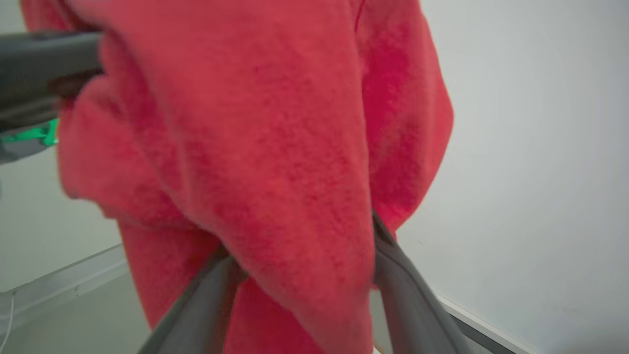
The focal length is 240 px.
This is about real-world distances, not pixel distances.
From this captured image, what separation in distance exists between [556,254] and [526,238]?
0.049m

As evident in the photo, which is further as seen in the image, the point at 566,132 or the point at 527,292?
the point at 527,292

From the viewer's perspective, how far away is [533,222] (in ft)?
1.311

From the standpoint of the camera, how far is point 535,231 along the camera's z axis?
402mm

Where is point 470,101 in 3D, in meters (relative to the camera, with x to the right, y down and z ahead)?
(0.278, -0.167, 0.405)

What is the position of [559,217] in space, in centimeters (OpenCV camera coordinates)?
(40.9, 3.4, 36.9)

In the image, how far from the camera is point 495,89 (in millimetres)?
374

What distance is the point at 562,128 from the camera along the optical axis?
331mm

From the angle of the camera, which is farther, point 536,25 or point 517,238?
point 517,238

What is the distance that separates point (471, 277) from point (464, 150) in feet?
0.947

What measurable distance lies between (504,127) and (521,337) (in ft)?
1.457

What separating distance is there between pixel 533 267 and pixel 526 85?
323mm

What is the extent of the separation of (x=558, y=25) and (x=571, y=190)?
0.784ft

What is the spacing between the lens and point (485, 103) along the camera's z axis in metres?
0.390

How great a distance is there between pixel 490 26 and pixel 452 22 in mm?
60

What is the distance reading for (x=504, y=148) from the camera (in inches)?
15.51

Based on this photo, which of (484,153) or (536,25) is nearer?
(536,25)

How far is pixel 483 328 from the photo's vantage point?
52.8 cm

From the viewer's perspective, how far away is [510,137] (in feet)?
1.255

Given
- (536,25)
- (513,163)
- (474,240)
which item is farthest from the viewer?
(474,240)

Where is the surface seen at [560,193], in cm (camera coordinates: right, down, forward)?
(39.9, -0.6, 35.8)

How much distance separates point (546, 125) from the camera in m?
0.344

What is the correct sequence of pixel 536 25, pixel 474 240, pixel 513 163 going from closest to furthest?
pixel 536 25 → pixel 513 163 → pixel 474 240
